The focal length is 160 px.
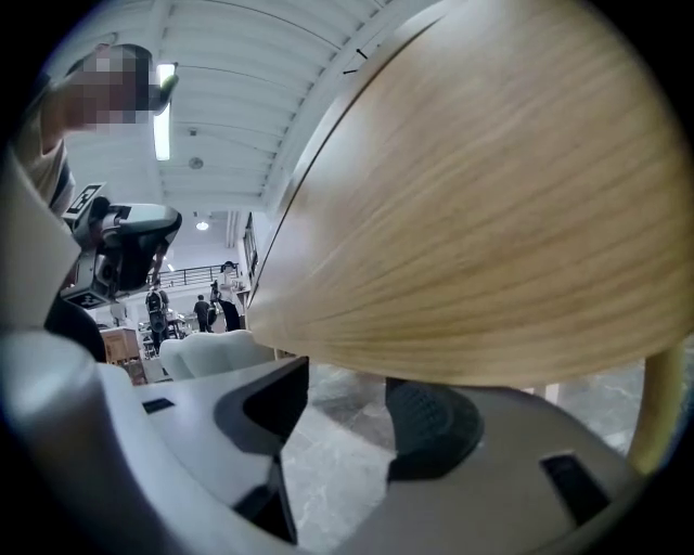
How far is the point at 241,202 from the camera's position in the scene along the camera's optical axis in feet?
8.840

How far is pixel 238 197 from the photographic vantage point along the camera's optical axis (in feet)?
8.696

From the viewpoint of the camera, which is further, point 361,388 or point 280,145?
point 280,145

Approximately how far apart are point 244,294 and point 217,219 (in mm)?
6760

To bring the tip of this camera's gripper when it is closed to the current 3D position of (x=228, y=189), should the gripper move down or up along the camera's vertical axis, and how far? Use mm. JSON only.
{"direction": "up", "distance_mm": 1727}

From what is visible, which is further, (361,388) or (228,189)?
(228,189)

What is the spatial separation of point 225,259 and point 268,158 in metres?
7.047

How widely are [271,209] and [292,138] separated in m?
1.337

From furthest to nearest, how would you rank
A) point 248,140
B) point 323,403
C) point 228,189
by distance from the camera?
1. point 228,189
2. point 248,140
3. point 323,403

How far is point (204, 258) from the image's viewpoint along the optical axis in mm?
6433

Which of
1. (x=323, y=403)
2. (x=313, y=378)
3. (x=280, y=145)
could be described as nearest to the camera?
(x=323, y=403)

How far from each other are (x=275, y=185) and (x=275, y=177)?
15.4cm

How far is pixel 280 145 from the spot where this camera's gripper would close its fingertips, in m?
3.100

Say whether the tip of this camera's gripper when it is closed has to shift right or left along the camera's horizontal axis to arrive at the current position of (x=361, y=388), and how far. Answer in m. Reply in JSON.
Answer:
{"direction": "right", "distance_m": 0.060}

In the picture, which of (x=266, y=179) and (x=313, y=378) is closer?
(x=313, y=378)

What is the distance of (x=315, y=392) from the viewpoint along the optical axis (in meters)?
0.687

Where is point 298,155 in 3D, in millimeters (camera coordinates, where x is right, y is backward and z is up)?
(-776, -2103, 1889)

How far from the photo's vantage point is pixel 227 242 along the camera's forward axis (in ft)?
23.190

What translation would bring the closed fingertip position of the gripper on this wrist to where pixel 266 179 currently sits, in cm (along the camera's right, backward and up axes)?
(-155.7, -250.4, 192.4)

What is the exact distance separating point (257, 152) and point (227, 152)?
0.476 m

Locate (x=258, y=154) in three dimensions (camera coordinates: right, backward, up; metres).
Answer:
(-1.459, -2.059, 2.000)

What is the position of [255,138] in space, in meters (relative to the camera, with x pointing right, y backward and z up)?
(-1.385, -1.770, 2.073)

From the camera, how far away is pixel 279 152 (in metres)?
2.110

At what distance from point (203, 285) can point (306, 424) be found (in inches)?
348.57

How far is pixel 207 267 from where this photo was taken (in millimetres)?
6501

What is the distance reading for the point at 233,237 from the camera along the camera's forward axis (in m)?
6.962

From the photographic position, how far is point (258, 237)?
365.0 centimetres
